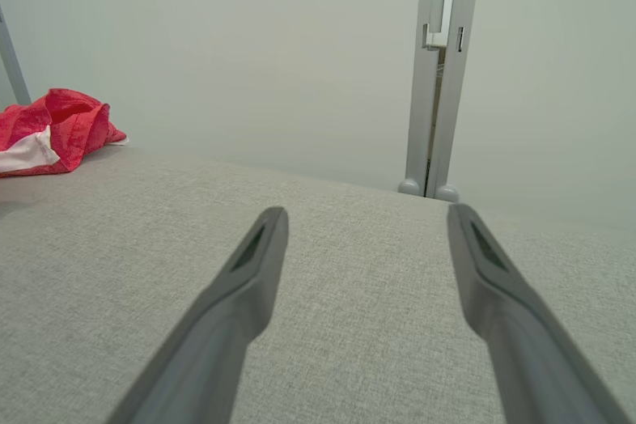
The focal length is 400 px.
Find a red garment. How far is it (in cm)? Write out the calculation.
Location: (40, 137)
Endpoints: (37, 100), (66, 171)
Apparent span = sqrt((66 - 37)^2 + (171 - 100)^2) = 77 px
Physical span: about 8.2 cm
Distance from the camera = focal length * physical span / apparent span = 400 * 8.2 / 77 = 42.6 cm
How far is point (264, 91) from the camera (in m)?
0.743
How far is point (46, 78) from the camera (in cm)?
93.4
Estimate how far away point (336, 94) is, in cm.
69.5
